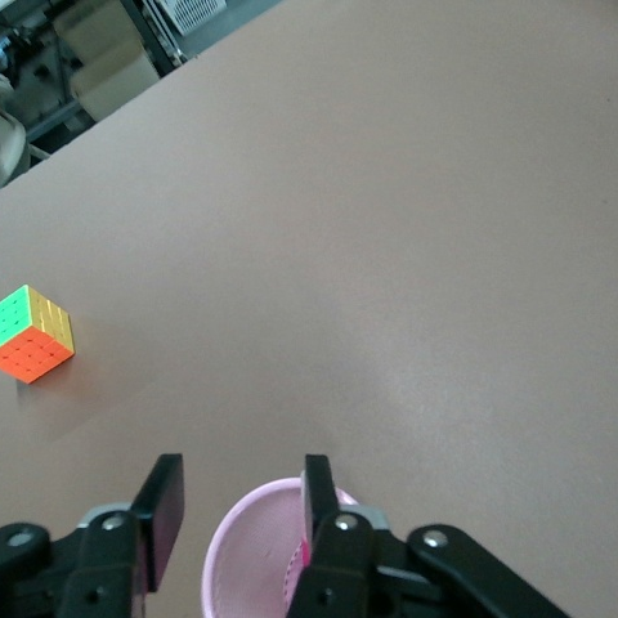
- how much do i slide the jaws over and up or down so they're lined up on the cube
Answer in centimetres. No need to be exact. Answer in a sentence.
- Lining the jaws up with the cube requires a translation of 22 centimeters left and 1 centimeter up.
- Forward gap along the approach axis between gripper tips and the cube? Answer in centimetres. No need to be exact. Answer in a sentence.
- For the fingertips to be even with the cube, the arm must advance 30 centimeters.
